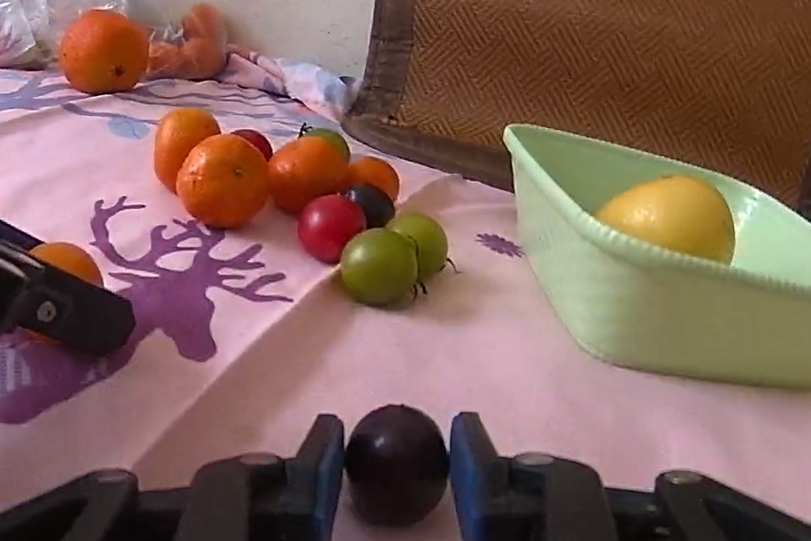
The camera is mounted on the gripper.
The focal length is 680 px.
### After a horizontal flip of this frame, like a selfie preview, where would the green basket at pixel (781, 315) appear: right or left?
left

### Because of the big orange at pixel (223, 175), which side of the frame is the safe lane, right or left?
right

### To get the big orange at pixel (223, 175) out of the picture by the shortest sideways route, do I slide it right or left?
left

